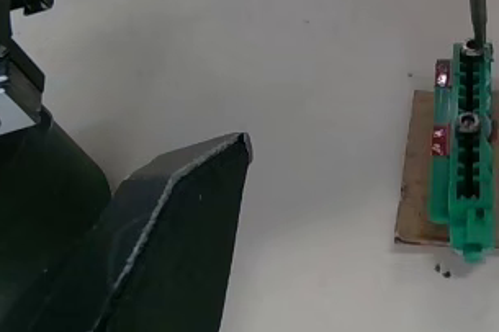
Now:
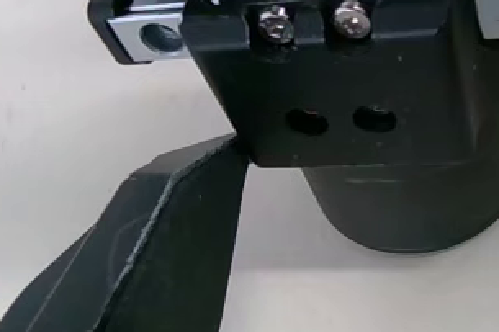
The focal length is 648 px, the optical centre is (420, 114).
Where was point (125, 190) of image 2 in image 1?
on the gripper
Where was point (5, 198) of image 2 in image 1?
out of view
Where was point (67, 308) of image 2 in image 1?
on the gripper
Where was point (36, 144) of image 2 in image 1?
out of view
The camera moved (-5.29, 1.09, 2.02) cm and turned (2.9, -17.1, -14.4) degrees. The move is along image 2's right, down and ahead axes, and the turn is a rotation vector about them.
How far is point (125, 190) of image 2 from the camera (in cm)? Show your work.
Same point in image 1: it moves with the camera, so can't triangulate
Depth ≈ 7.6 cm
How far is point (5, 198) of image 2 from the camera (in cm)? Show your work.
Same point in image 1: out of view, so can't triangulate
Depth ≈ 14.8 cm
